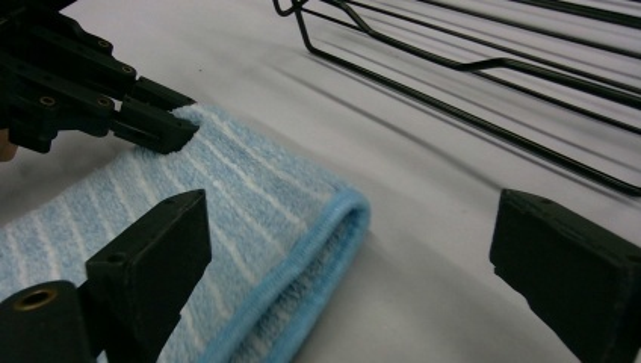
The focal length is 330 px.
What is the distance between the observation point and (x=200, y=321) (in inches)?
4.98

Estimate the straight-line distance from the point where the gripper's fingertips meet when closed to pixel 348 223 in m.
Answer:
0.02

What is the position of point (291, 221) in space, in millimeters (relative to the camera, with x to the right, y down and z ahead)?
(-12, 16, 133)

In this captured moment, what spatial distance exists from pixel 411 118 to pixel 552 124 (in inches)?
2.62

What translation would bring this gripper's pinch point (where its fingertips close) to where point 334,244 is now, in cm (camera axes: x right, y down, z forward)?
(-0.3, 1.7, 1.2)

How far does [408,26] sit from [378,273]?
17.0cm

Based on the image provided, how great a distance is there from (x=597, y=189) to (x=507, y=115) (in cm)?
5.2

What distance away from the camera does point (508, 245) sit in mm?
84

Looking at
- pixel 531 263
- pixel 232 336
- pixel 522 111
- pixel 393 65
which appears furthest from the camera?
pixel 393 65

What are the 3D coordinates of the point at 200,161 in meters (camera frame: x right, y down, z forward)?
(-0.062, -0.010, 0.171)

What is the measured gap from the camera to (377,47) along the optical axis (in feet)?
0.71

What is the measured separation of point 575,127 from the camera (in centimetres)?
15.5

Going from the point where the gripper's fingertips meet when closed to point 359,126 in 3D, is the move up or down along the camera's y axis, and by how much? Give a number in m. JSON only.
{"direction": "up", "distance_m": 0.037}

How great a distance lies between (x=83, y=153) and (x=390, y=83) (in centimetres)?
21.1

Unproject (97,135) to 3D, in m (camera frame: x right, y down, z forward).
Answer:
(-0.113, -0.023, 0.166)

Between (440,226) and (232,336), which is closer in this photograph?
(232,336)

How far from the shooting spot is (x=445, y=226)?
14.3cm

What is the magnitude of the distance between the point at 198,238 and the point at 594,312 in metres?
0.09

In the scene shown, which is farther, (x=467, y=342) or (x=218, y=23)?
(x=218, y=23)

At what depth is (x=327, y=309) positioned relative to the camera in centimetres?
13.6

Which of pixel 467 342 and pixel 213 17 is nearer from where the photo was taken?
pixel 467 342

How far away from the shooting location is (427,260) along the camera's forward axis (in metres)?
0.14

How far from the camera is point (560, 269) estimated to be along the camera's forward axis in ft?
0.23

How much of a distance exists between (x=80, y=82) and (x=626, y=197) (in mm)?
271

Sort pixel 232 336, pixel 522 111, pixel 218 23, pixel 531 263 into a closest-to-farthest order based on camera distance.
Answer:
pixel 531 263 < pixel 232 336 < pixel 522 111 < pixel 218 23

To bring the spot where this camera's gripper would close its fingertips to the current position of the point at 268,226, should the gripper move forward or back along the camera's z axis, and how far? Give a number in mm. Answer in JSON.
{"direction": "forward", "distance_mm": 25}

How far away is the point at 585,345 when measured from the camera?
0.214 ft
